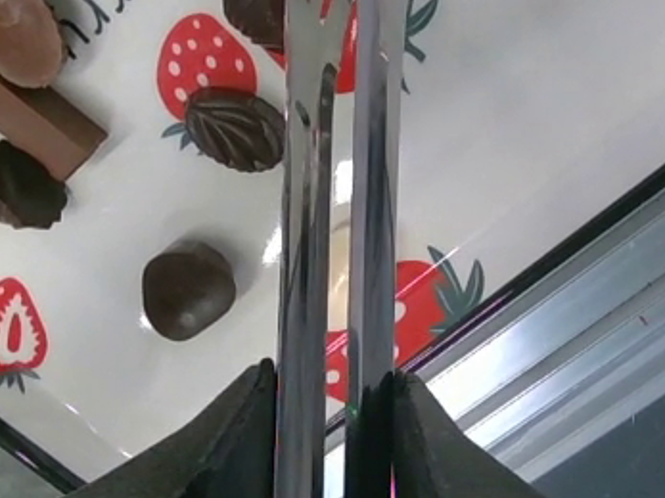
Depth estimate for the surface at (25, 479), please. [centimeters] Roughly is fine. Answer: The camera is 31 cm from the surface at (25, 479).
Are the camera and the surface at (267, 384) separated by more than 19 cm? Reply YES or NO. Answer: NO
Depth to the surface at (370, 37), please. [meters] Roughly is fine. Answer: Somewhere near 0.15 m.
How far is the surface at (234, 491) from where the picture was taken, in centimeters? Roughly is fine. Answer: Estimated at 10 cm.
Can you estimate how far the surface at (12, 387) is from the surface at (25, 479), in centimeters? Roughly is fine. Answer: I'd say 5 cm.
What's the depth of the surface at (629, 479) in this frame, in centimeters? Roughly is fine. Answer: Looks like 32 cm.
